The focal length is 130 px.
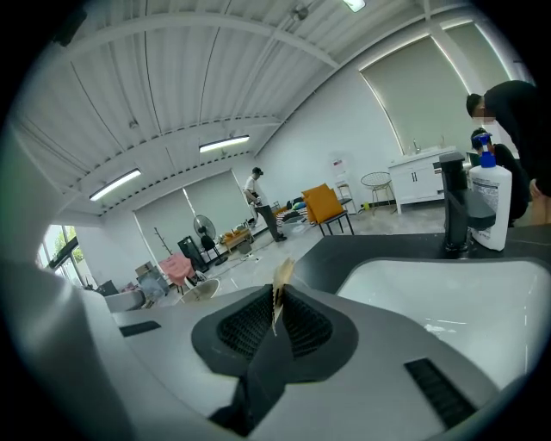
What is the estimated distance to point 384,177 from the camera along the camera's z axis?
1.982 m

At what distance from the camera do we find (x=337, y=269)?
349 mm

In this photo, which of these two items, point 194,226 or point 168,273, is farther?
point 194,226

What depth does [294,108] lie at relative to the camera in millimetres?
2567

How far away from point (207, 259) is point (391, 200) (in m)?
5.073

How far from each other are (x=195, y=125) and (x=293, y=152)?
2.524 metres

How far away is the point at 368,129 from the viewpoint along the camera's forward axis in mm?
1815

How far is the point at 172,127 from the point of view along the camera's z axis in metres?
1.694

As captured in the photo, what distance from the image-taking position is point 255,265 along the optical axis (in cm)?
241.0

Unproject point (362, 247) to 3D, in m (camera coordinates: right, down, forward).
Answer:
(0.273, 0.085, 0.377)

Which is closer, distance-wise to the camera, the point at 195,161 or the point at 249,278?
the point at 249,278

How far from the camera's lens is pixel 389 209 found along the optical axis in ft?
6.305

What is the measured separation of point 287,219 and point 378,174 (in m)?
2.464

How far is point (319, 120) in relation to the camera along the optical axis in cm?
242.3

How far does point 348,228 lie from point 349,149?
1.628 m

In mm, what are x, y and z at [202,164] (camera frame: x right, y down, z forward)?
(-2557, -1920, 3863)

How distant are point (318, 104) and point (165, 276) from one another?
6.235 m

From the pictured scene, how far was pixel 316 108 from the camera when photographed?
2.327m

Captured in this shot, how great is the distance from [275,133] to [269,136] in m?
0.206

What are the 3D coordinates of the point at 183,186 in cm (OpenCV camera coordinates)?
(-306.4, -113.8, 362.3)

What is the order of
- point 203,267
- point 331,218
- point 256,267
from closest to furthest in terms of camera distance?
point 331,218, point 256,267, point 203,267

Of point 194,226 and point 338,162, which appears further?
point 194,226

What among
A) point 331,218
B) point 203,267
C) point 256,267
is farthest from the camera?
point 203,267
